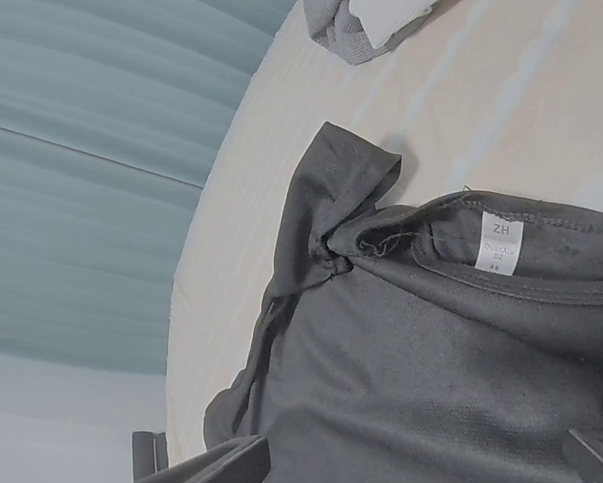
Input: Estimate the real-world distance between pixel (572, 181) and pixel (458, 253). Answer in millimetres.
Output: 64 mm.
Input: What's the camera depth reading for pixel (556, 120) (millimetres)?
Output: 118 mm.
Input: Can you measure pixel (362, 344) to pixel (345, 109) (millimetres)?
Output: 238 mm.
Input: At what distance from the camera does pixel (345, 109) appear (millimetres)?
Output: 325 mm.
